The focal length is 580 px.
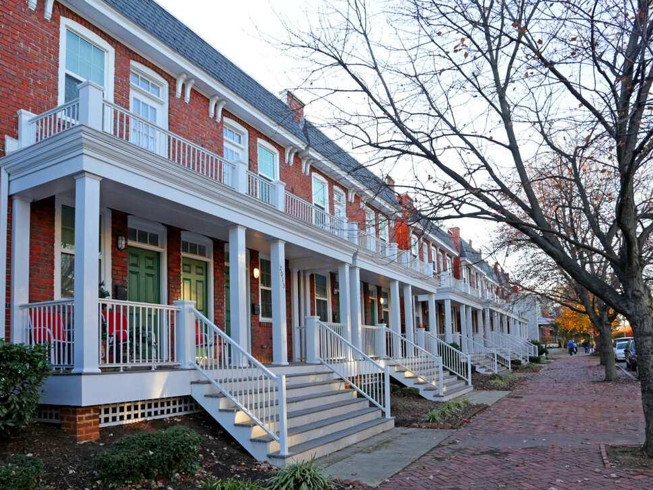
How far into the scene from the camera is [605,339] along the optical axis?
22.1m

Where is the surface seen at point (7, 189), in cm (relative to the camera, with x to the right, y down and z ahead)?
(-448, -78, 807)

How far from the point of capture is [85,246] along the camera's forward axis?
7.23 m

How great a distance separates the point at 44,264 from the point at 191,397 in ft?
9.72

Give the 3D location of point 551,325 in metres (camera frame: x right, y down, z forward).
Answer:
(29.10, 10.38, 76.63)

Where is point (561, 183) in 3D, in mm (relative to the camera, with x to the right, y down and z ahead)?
(5401, -1417, 13559)

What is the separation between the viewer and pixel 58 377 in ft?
23.3

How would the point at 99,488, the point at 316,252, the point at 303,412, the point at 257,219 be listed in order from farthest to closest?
1. the point at 316,252
2. the point at 257,219
3. the point at 303,412
4. the point at 99,488

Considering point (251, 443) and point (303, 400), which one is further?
point (303, 400)

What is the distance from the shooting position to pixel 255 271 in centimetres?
1402

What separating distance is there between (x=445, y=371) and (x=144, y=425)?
42.8 feet

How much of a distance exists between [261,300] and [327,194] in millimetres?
5118

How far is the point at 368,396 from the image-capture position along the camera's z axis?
11.3 metres

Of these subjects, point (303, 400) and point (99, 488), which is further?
point (303, 400)

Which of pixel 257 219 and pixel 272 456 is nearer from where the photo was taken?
pixel 272 456

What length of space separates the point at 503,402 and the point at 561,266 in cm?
785

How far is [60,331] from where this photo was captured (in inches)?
293

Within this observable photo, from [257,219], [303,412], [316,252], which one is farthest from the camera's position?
[316,252]

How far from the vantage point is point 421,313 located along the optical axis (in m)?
27.9

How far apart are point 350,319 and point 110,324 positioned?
23.9 ft

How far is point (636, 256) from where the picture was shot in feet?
27.0

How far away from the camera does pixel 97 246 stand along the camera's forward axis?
7390mm

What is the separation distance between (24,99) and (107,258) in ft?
8.99
